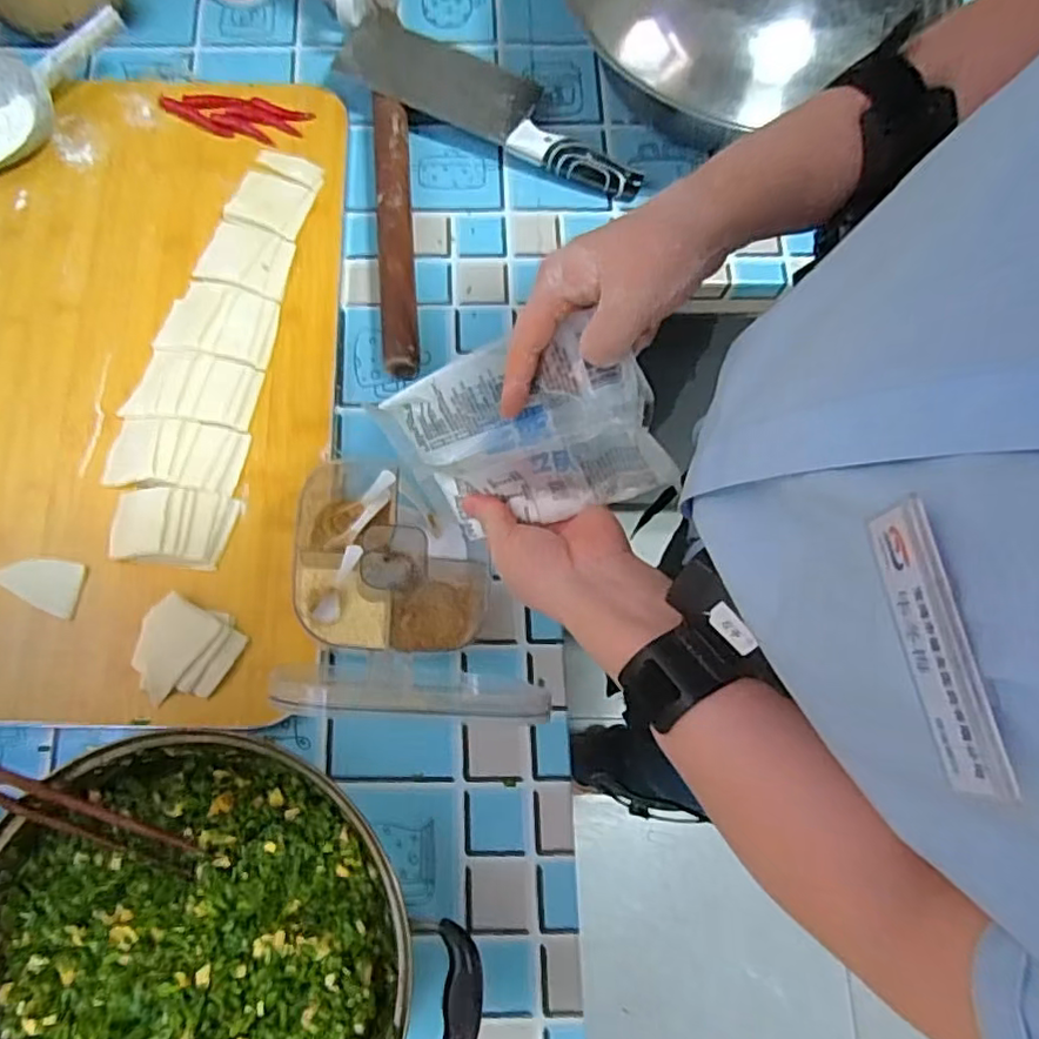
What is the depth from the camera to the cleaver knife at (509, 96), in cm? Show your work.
Edges: (347, 38), (644, 179)
Actual span parallel to the image plane ≈ 30.7 cm
Apparent span = √((644 - 347)² + (179 - 38)²) = 329 px
Focal length ≈ 690 px
Distance from the camera = focal length · actual span / apparent span = 690 · 30.7 / 329 = 64.4 cm
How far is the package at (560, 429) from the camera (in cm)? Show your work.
Edges: (404, 474), (651, 392)
Actual span parallel to the image plane ≈ 14.9 cm
Apparent span = √((651 - 404)² + (474 - 392)²) = 260 px
Distance from the camera = focal length · actual span / apparent span = 690 · 14.9 / 260 = 39.5 cm
